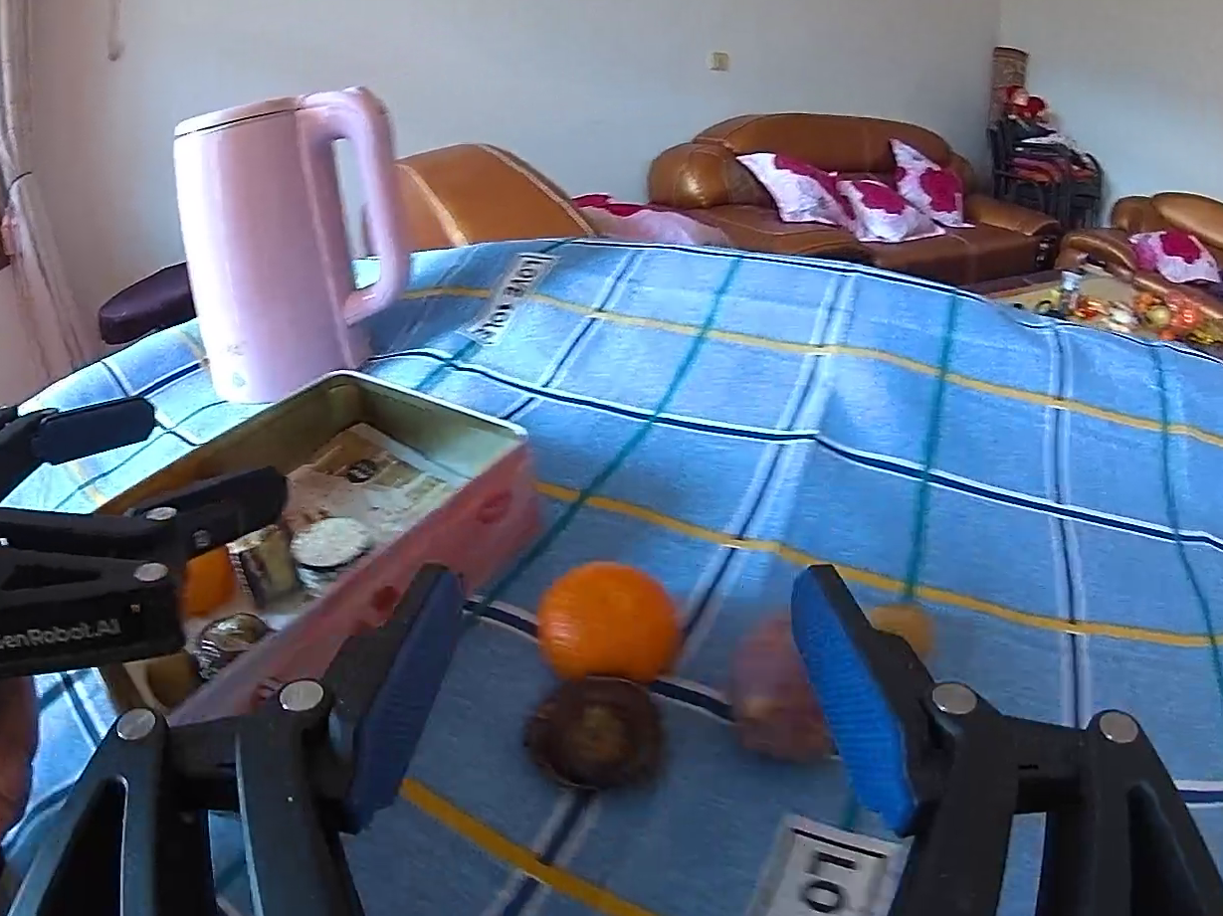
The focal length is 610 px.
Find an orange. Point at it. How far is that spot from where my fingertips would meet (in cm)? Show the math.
Where the fingertips would meet: pixel (628, 581), depth ≈ 12.9 cm
Orange: pixel (607, 620), depth ≈ 18.6 cm
Ahead = object depth - fingertip depth = 18.6 - 12.9 = 5.7 cm
Right of the fingertips ≈ -0.6 cm
Down from the fingertips ≈ 2.9 cm
Total distance = √(ahead² + right² + down²) = √(5.7² + (-0.6)² + 2.9²) = 6.4 cm
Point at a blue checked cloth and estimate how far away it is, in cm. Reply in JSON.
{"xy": [1100, 511], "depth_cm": 24.3}
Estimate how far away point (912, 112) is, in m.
3.02
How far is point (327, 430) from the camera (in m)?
0.33
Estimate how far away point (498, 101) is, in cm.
213.3
